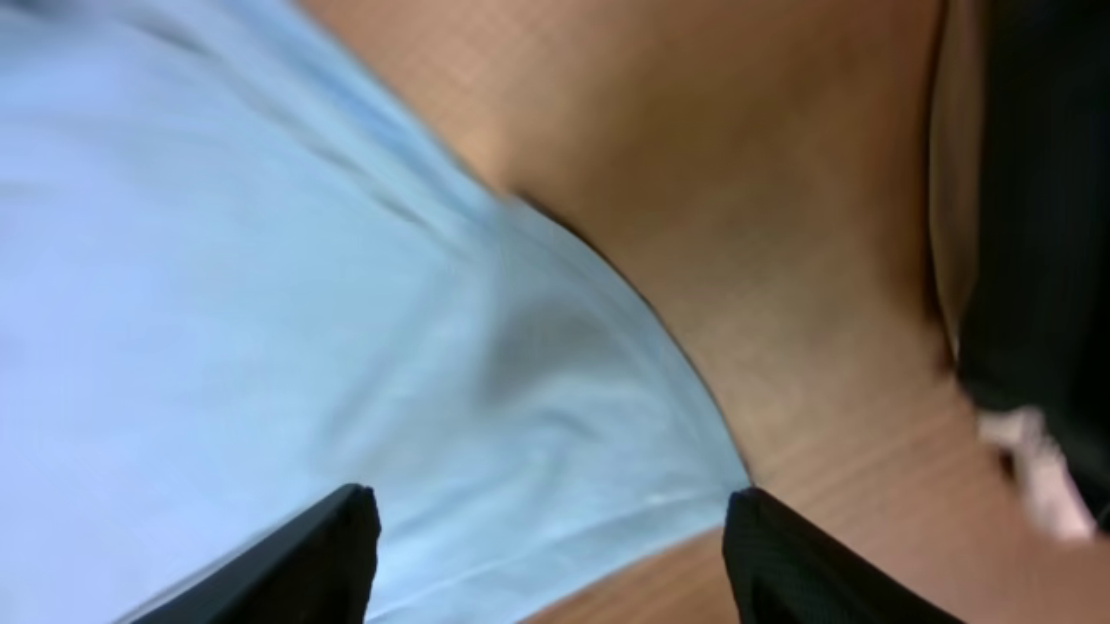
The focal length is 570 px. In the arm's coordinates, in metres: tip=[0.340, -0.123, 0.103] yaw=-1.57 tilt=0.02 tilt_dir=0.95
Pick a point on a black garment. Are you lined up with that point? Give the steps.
Black garment: pixel (1034, 331)
Spot straight below the gripper: (558, 280)
Error right in the picture ~ 0.118 m
Error up in the picture ~ 0.010 m (measured parallel to the ground, though from here the point appears below the landing spot)
Picture right, in the arm's axes = (cos(yaw), sin(yaw)) = (cos(-1.57), sin(-1.57)) = (0.001, -1.000)
Picture up, in the arm's axes = (-sin(yaw), cos(yaw)) = (1.000, 0.001)
Move = error right * picture right + error up * picture up = 0.118 * (0.001, -1.000) + 0.010 * (1.000, 0.001) = (0.010, -0.118) m
Goal = tip + move = (0.340, -0.123) + (0.010, -0.118) = (0.350, -0.241) m
Distance to move = sqrt(0.010**2 + (-0.118)**2) = 0.118 m
Lined up (within 0.02 m)? 0.118 >= 0.02, so no
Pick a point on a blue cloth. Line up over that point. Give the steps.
Blue cloth: pixel (302, 323)
Spot straight below the gripper: (558, 280)
Error right in the picture ~ -0.095 m
Error up in the picture ~ -0.018 m
Picture right, in the arm's axes = (cos(yaw), sin(yaw)) = (cos(-1.57), sin(-1.57)) = (0.001, -1.000)
Picture up, in the arm's axes = (-sin(yaw), cos(yaw)) = (1.000, 0.001)
Move = error right * picture right + error up * picture up = -0.095 * (0.001, -1.000) + (-0.018) * (1.000, 0.001) = (-0.018, 0.095) m
Goal = tip + move = (0.340, -0.123) + (-0.018, 0.095) = (0.322, -0.028) m
Distance to move = sqrt((-0.018)**2 + 0.095**2) = 0.097 m
Lined up already (within 0.02 m)? 0.097 >= 0.02, so no
